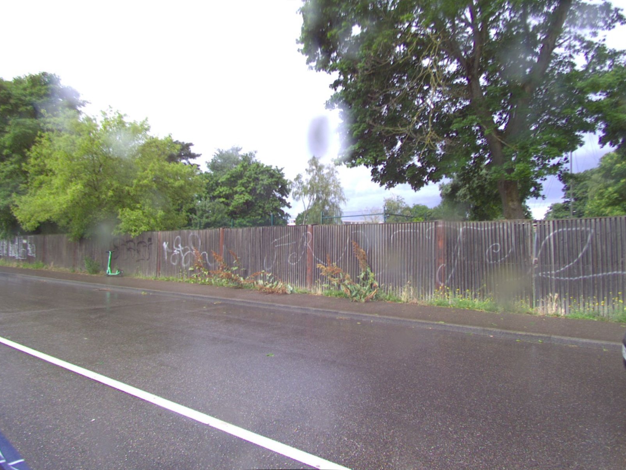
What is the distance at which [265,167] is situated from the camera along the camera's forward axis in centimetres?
6853

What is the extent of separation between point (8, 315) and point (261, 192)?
58039mm

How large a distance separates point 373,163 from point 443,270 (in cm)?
918

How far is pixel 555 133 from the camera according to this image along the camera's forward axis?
13.6 m

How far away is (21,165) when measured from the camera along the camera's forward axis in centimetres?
2138

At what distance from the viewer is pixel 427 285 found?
1010 cm

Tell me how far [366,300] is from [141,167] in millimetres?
13131

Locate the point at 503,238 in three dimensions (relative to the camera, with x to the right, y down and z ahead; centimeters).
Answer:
(431, 7, 907)

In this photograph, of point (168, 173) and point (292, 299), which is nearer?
point (292, 299)

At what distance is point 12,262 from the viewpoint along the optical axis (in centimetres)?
2649

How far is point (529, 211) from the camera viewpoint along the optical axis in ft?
68.0

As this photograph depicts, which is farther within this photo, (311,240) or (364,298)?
(311,240)

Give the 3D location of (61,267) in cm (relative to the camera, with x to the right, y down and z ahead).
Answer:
(-1464, 184, 2201)

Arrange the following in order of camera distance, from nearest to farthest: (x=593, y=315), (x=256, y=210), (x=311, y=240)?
1. (x=593, y=315)
2. (x=311, y=240)
3. (x=256, y=210)

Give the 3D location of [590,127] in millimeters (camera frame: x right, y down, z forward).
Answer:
(9769, -3663, 14241)

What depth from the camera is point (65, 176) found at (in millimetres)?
16746

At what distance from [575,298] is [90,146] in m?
18.7

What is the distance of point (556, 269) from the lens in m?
8.60

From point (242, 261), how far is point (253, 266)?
0.54m

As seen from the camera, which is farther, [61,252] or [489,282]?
[61,252]

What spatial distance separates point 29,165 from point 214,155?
170 ft

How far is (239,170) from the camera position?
66651 mm

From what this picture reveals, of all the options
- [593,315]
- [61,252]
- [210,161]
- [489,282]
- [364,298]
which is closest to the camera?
[593,315]
